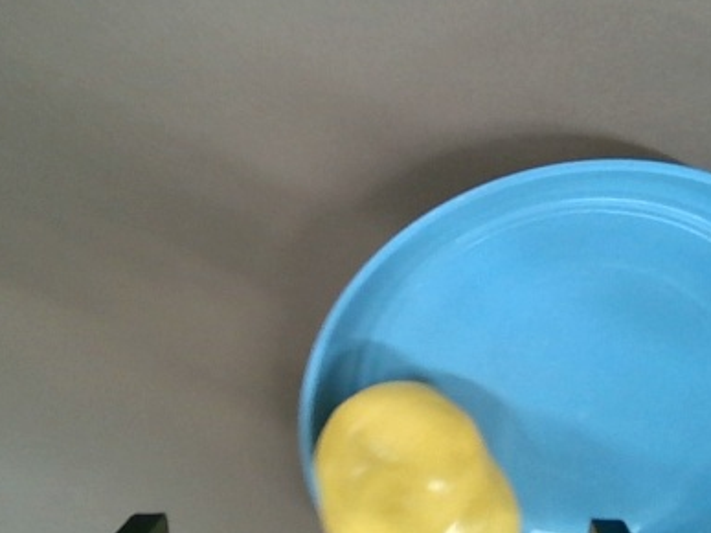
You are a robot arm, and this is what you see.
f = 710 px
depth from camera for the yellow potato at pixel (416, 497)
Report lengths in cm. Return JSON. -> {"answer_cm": 21.5}
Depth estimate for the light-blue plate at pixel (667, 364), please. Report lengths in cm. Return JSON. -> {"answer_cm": 23.7}
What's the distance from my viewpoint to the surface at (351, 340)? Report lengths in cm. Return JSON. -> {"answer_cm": 24.3}
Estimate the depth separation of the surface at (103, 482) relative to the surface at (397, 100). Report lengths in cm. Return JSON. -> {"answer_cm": 7.4}
